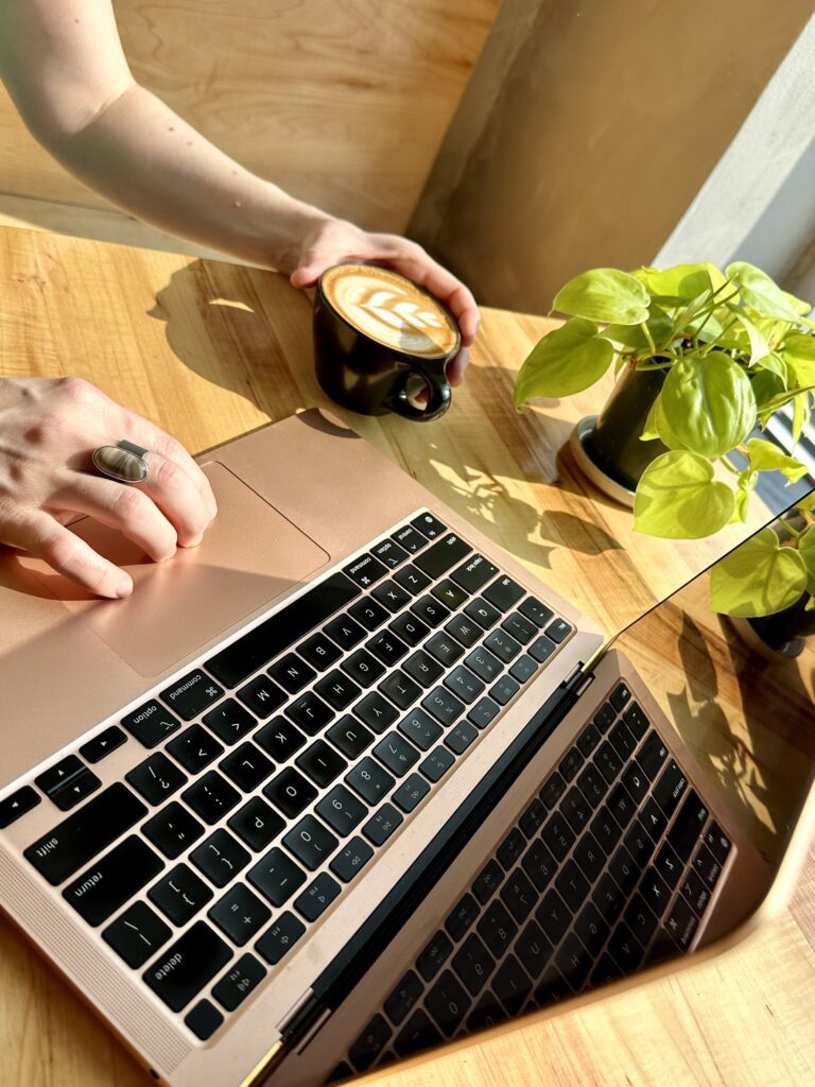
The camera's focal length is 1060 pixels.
nearest pick (the dark plant pot at pixel column 621, row 436, the shift key at pixel column 85, row 832): The shift key
the shift key at pixel column 85, row 832 longest visible dimension: 4.5 cm
more distant of the laptop keyboard at pixel column 287, row 764 / the dark ceramic mug: The dark ceramic mug
